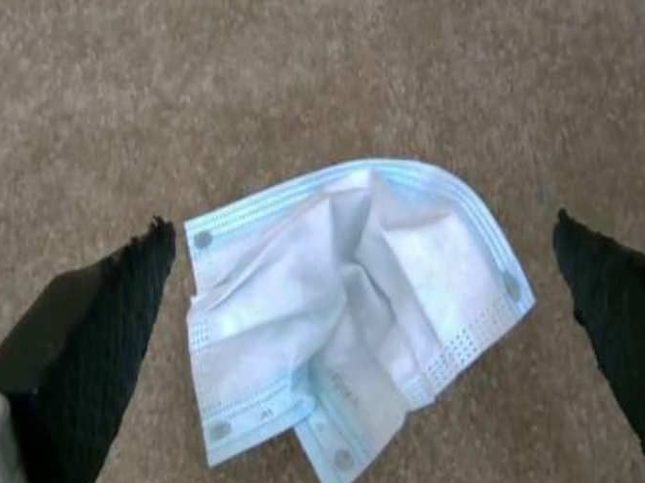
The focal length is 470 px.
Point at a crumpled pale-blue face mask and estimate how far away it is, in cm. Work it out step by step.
Position in the image: (348, 308)
Opposite edges: (194, 386), (517, 263)
Size in the image = sqrt((517 - 194)**2 + (386 - 263)**2) = 346 px
Physical size ~ 12.1 cm
Depth = focal length * physical size / size in the image = 470 * 12.1 / 346 = 16.4 cm
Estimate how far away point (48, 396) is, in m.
0.072
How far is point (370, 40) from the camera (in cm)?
23.8
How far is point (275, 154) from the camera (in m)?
0.220
